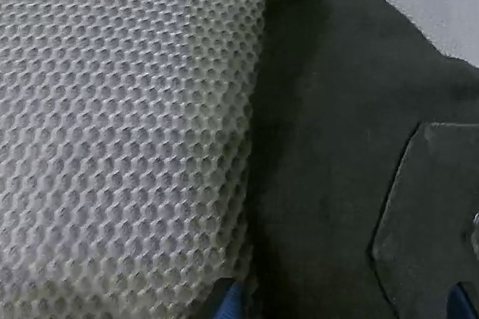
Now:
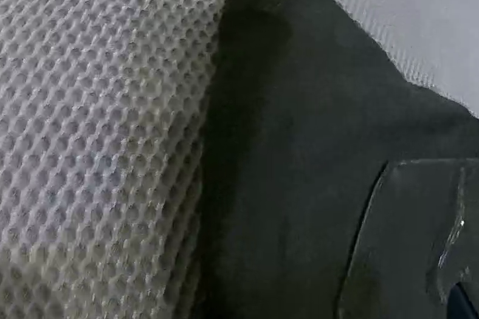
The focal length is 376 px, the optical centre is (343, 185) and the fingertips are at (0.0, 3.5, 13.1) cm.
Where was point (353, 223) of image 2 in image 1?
[386, 179]
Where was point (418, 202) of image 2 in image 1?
[452, 163]
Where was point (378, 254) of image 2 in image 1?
[412, 208]
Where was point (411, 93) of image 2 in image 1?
[443, 62]
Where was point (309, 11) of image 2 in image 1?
out of view
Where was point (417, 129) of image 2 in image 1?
[450, 95]
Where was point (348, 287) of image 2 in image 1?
[381, 238]
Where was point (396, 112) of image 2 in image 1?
[428, 78]
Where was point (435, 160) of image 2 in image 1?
[468, 124]
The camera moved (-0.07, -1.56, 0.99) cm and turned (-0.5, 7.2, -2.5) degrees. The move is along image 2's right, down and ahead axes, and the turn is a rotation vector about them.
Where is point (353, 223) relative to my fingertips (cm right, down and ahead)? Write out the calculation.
Same point in image 1: (386, 179)
Lens distortion: small
With the camera's turn undone = (386, 179) rotated by (0.5, -7.2, 2.5) degrees = (339, 177)
Disparity in y = 177 - 223 = -46 px
Pixels from centre = 177 - 185 = -8 px
Depth = (focal length * move down - pixels from centre * move ahead) / disparity = (376 * (-1.56) - (-8) * 0.99) / (-46) = (-586.56 - (-7.92)) / (-46) = -578.64 / (-46) = 12.6 cm
Right of the camera = (x - centre x) * depth / focal length = (353 - 343) * 12.6 / 376 = 0.3 cm
Down from the camera = (y - centre y) * depth / focal length = (223 - 185) * 12.6 / 376 = 1.3 cm
From the fingertips = (right, down, depth) - fingertips = (0.3, 1.3, 12.6) - (0.0, 3.5, 13.1) = (0.3, -2.2, -0.5) cm
If I closed now, would that point be between the fingertips? no
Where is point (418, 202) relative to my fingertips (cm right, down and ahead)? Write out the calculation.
Same point in image 1: (452, 163)
Lens distortion: small
With the camera's turn undone = (452, 163) rotated by (0.5, -7.2, 2.5) degrees = (403, 164)
Disparity in y = 164 - 202 = -38 px
Pixels from centre = 164 - 185 = -21 px
Depth = (focal length * move down - pixels from centre * move ahead) / disparity = (376 * (-1.56) - (-21) * 0.99) / (-38) = (-586.56 - (-20.79)) / (-38) = -565.77 / (-38) = 14.9 cm
Right of the camera = (x - centre x) * depth / focal length = (418 - 343) * 14.9 / 376 = 3.0 cm
Down from the camera = (y - centre y) * depth / focal length = (202 - 185) * 14.9 / 376 = 0.7 cm
From the fingertips = (right, down, depth) - fingertips = (3.0, 0.7, 14.9) - (0.0, 3.5, 13.1) = (3.0, -2.8, 1.8) cm
If I closed now, would that point be between the fingertips? no
